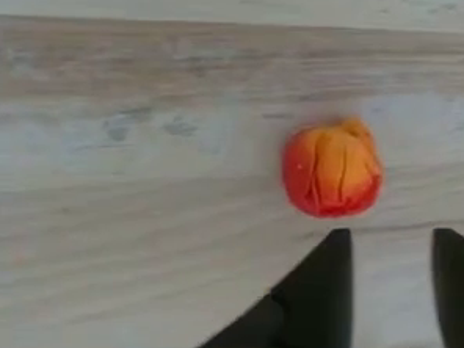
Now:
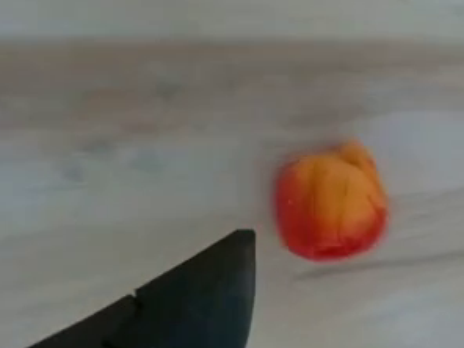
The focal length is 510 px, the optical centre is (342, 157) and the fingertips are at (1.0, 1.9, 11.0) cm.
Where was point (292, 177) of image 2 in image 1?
[301, 145]
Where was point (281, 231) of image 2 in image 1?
[289, 190]
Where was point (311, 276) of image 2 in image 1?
[314, 235]
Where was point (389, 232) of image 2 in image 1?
[384, 197]
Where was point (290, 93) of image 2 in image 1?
[300, 71]
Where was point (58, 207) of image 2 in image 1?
[101, 162]
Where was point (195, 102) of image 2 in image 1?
[219, 76]
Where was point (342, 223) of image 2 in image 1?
[343, 186]
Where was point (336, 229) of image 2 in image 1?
[337, 191]
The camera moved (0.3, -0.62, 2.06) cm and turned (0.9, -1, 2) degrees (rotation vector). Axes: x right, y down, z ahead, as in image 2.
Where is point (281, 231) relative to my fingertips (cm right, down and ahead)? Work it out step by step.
Match in image 1: (289, 190)
Lens distortion: small
With the camera's turn undone = (289, 190) rotated by (-0.9, 1, -2) degrees = (299, 200)
Disparity in y = 200 − 231 = -31 px
Pixels from centre = 200 − 157 = 43 px
Depth = (focal length × move down − pixels from centre × move ahead) / disparity = (510 × (-0.62) − 43 × 2.06) / (-31) = (-316.2 − 88.58) / (-31) = -404.78 / (-31) = 13.1 cm
Right of the camera = (x − centre x) × depth / focal length = (281 − 342) × 13.1 / 510 = -1.6 cm
Down from the camera = (y − centre y) × depth / focal length = (231 − 157) × 13.1 / 510 = 1.9 cm
From the fingertips = (right, down, depth) − fingertips = (-1.6, 1.9, 13.1) − (1.0, 1.9, 11.0) = (-2.6, 0.0, 2.1) cm
Would the fingertips close on that exact spot? no
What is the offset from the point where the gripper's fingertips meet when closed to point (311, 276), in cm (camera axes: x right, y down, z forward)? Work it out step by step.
Match in image 1: (314, 235)
Lens distortion: small
With the camera's turn undone = (314, 235) rotated by (-0.9, 1, -2) degrees = (326, 244)
Disparity in y = 244 − 276 = -32 px
Pixels from centre = 244 − 157 = 87 px
Depth = (focal length × move down − pixels from centre × move ahead) / disparity = (510 × (-0.62) − 87 × 2.06) / (-32) = (-316.2 − 179.22) / (-32) = -495.42 / (-32) = 15.5 cm
Right of the camera = (x − centre x) × depth / focal length = (311 − 342) × 15.5 / 510 = -0.9 cm
Down from the camera = (y − centre y) × depth / focal length = (276 − 157) × 15.5 / 510 = 3.6 cm
From the fingertips = (right, down, depth) − fingertips = (-0.9, 3.6, 15.5) − (1.0, 1.9, 11.0) = (-1.9, 1.7, 4.5) cm
Would the fingertips close on that exact spot? no
